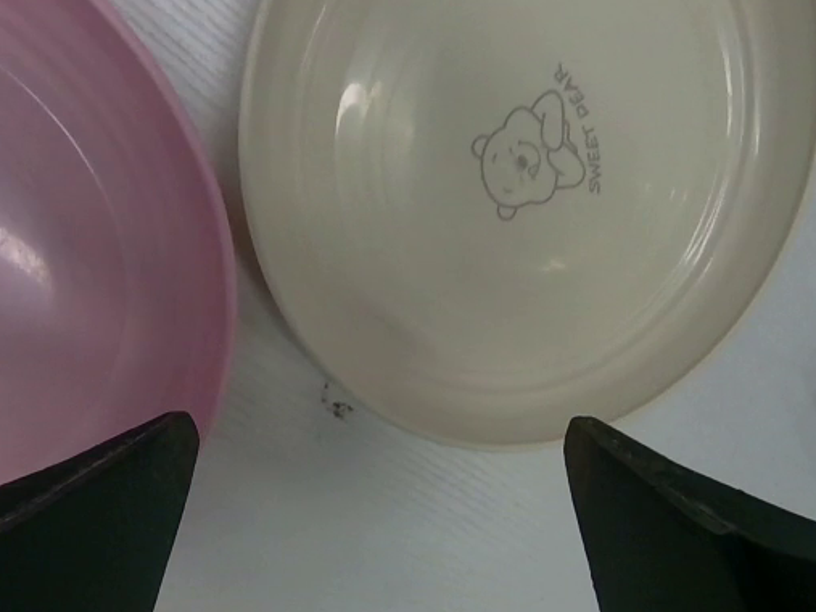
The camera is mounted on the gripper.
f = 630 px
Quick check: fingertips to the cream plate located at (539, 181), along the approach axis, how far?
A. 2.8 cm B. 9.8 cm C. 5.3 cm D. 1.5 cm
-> B. 9.8 cm
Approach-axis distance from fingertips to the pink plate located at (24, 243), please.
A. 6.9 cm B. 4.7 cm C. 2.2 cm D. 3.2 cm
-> B. 4.7 cm
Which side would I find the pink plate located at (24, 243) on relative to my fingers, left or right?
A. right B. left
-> B. left
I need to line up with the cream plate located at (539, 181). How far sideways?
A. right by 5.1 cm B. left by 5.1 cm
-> A. right by 5.1 cm
